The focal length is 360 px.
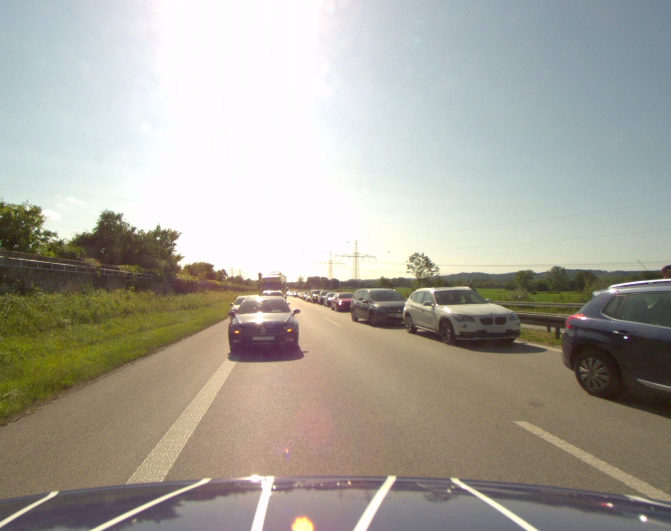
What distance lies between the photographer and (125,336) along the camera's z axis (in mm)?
12363

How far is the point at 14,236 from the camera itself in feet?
38.8

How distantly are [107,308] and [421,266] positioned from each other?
2495 inches

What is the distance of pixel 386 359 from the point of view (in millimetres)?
8693

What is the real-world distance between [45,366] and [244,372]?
4.12 m

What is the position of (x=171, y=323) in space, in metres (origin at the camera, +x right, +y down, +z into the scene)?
(-8.92, 3.07, 17.94)

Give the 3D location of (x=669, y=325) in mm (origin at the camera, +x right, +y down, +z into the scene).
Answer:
(4023, 776, 5255)

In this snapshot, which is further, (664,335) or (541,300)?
(541,300)

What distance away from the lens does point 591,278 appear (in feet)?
100

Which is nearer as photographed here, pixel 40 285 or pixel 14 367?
pixel 14 367

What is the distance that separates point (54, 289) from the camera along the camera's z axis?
12302mm

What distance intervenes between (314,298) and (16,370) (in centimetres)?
4175

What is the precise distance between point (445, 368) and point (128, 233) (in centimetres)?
2196

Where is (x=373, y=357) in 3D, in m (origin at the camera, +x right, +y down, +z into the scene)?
(0.84, 2.28, 9.08)

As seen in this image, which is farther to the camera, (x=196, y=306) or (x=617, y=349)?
(x=196, y=306)

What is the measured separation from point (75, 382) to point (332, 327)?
11.6m

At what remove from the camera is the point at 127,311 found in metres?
15.5

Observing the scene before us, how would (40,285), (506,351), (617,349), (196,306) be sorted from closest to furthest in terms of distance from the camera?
1. (617,349)
2. (506,351)
3. (40,285)
4. (196,306)

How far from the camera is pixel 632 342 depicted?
4.98 m

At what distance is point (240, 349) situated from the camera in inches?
329

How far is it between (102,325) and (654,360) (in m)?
14.9

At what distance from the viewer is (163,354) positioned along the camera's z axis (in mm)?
9502

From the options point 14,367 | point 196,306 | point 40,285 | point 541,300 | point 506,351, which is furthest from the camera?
point 541,300
